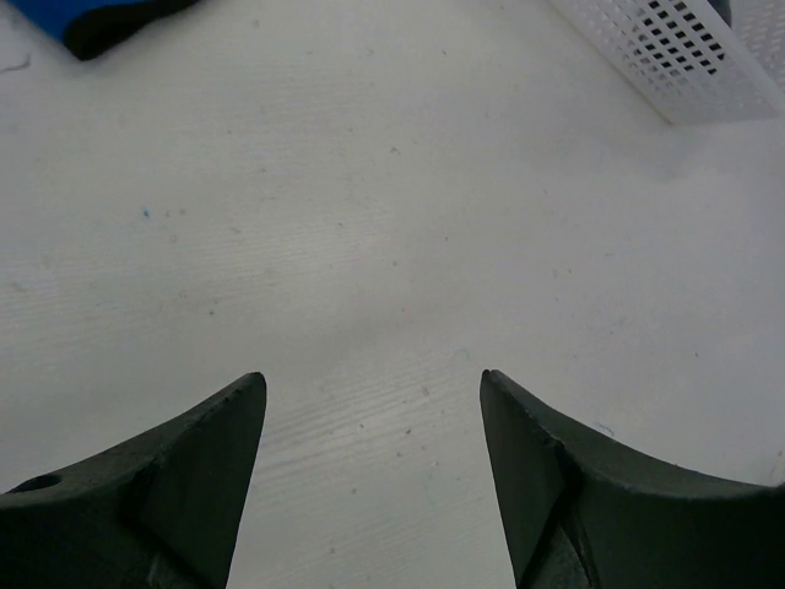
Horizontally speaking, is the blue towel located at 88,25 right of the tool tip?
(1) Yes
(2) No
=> 2
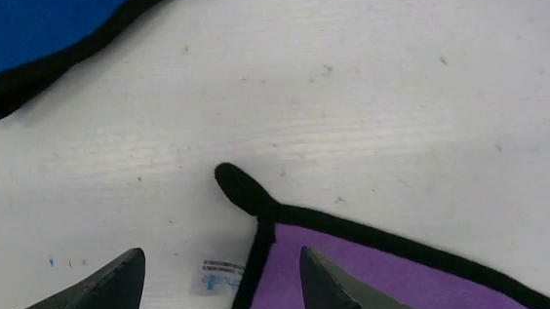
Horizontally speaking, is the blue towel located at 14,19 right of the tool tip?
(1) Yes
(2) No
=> 2
